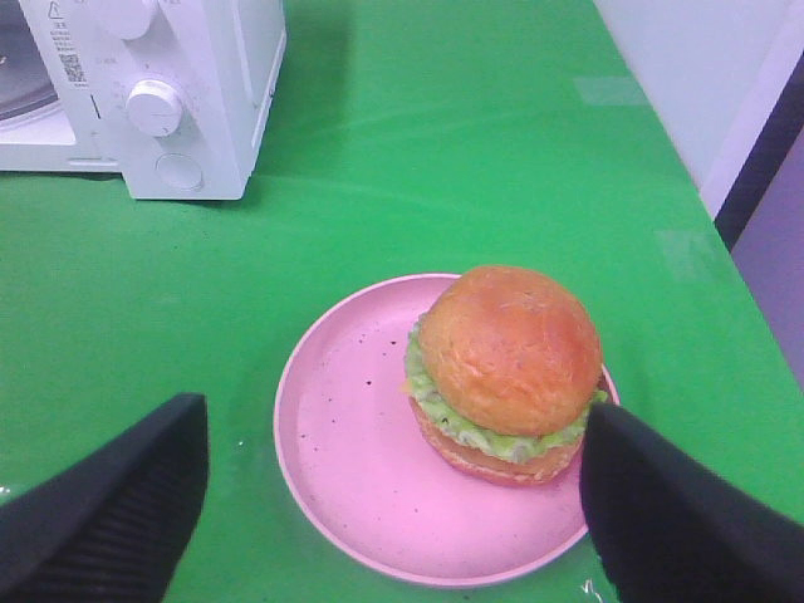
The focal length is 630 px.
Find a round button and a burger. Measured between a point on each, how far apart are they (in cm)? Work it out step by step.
Round button: at (155, 107), depth ≈ 44.4 cm
Burger: at (504, 357), depth ≈ 31.7 cm
Difference in the image plane ≈ 27.6 cm
Depth difference = 44.4 − 31.7 = 12.7 cm
Distance = √(difference in the image plane² + depth difference²) = √(27.6² + 12.7²) = 30.4 cm
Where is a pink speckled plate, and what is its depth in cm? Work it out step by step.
Pixel: (417, 520)
Edges: (324, 314), (506, 579)
Apparent size = √((506 − 324)² + (579 − 314)²) = 321 px
Actual size ≈ 19.1 cm
Depth = focal length × actual size / apparent size = 630 × 19.1 / 321 = 37.5 cm
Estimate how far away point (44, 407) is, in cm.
40.9
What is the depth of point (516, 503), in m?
0.36
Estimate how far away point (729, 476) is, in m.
0.09
